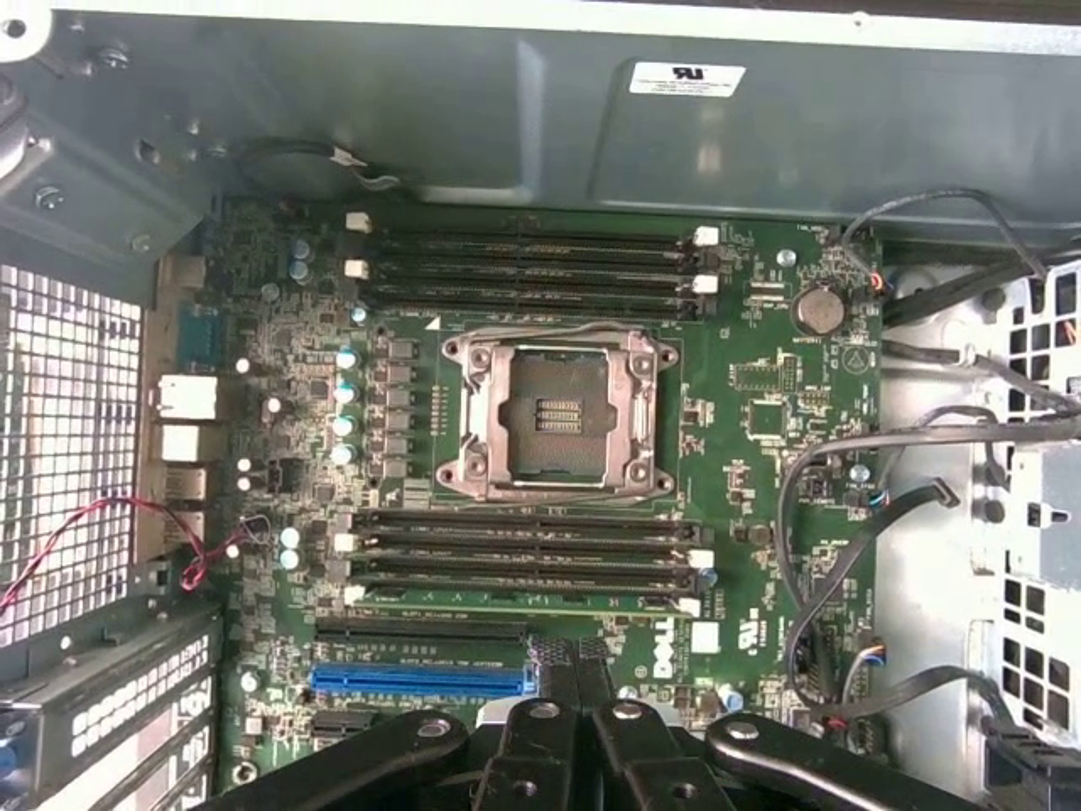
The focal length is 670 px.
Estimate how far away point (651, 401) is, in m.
0.29
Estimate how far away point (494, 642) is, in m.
0.29
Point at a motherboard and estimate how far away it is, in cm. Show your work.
Position in the image: (516, 429)
Edges: (169, 494), (776, 500)
Size in the image = √((776 - 169)² + (500 - 494)²) = 607 px
Physical size ≈ 25.9 cm
Depth = focal length · physical size / size in the image = 670 · 25.9 / 607 = 28.6 cm
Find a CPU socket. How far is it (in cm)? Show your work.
Position in the image: (558, 401)
Edges: (461, 413), (654, 413)
Size in the image = 654 - 461 = 193 px
Physical size ≈ 8.3 cm
Depth = focal length · physical size / size in the image = 670 · 8.3 / 193 = 28.8 cm
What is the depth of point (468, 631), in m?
0.29
